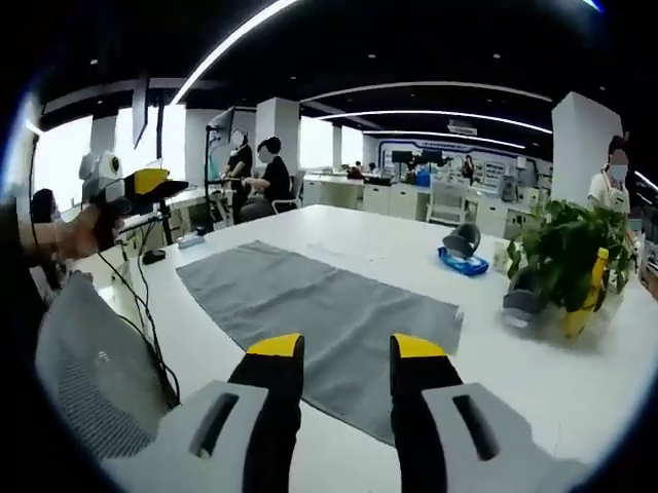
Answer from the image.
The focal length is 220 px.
What's the distance from my viewpoint to the grey towel @ (x=319, y=308)? (Unit: inches) Leave out the unit.
Answer: 16.5
I'm checking: the point at (x=333, y=323) further than 30 inches from the camera?
Answer: no
Where along the depth axis is the point at (x=230, y=323), counting from the camera? (Unit: inches) Leave out the unit.
Answer: 13.9
Estimate the camera's range to the point at (x=471, y=219). (Unit: inches) Leave out the unit.
Answer: 95.7
Which is the closer of the two, the point at (x=270, y=192) or the point at (x=276, y=300)?
Answer: point at (x=276, y=300)
Now find how far the point at (x=436, y=271) is from the grey towel @ (x=319, y=308). (Unit: inches) Leave out the unit.
Answer: 14.2
Along the viewing direction, how far away is the point at (x=436, y=271)? (Unit: inches) Leave out the unit.
Answer: 22.9
Is the point at (x=464, y=150) more than 410 inches from where the picture was taken?
Answer: no
